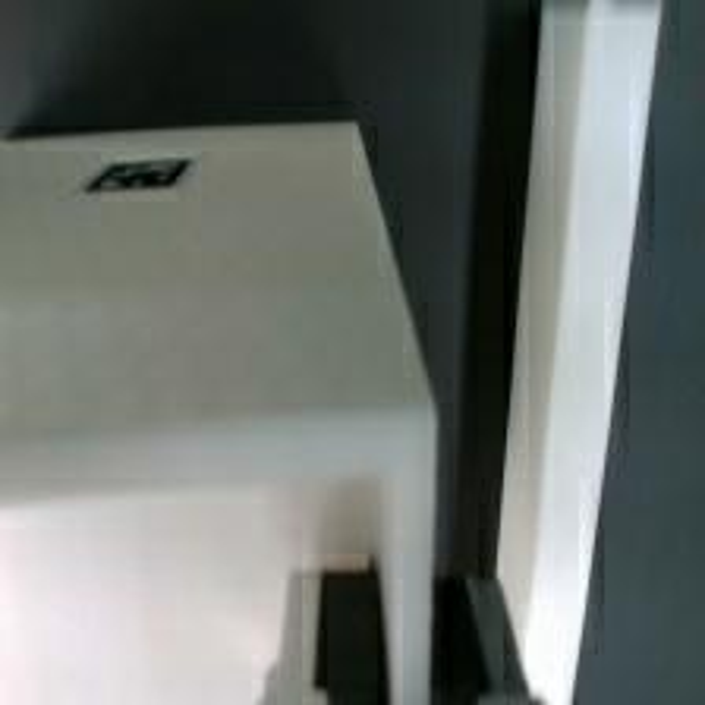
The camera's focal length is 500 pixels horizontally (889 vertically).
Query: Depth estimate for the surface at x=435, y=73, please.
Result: Approx. 16.3 cm.
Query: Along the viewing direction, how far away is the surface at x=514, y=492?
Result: Approx. 18.4 cm.
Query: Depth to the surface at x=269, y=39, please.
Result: Approx. 15.7 cm.
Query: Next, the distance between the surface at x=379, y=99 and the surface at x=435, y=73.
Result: Approx. 1.9 cm.
